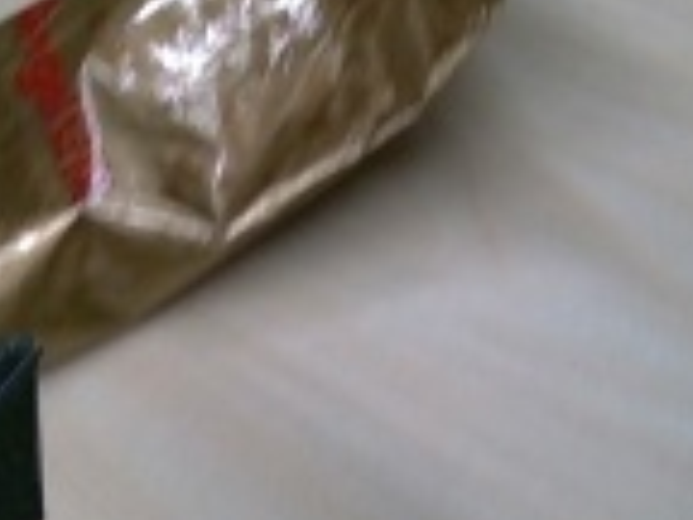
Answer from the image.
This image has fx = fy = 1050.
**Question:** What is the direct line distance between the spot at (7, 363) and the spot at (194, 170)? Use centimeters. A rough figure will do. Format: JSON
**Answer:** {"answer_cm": 11}

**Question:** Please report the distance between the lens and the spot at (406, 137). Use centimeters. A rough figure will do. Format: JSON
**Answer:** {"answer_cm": 22}

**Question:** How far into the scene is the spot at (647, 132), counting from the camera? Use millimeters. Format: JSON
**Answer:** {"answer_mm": 200}

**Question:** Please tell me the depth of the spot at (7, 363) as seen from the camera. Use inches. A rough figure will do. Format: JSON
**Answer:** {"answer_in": 4}

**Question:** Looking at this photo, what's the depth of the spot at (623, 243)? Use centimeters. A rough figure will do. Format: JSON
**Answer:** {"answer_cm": 19}

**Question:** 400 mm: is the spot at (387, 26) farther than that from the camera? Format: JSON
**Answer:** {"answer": false}

